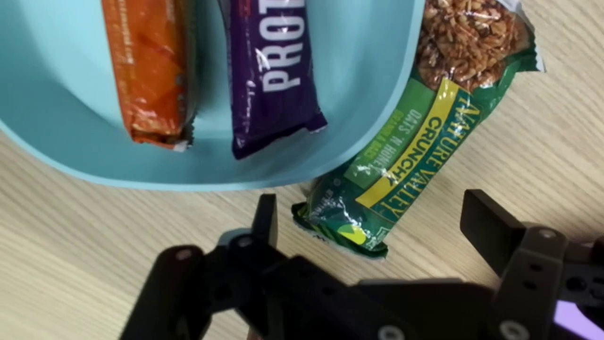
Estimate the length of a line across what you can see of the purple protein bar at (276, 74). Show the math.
True span ~ 3.3 cm
Edge pixels: (229, 79), (312, 71)
Apparent span = sqrt((312 - 229)**2 + (79 - 71)**2) = 83 px
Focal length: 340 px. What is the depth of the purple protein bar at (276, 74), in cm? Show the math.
Depth = focal length * true span / apparent span = 340 * 3.3 / 83 = 13.5 cm
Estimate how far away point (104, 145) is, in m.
0.168
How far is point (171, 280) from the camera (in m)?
0.094
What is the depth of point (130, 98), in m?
0.124
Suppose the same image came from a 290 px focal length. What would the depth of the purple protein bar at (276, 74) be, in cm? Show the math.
Depth = focal length * true span / apparent span = 290 * 3.3 / 83 = 11.5 cm
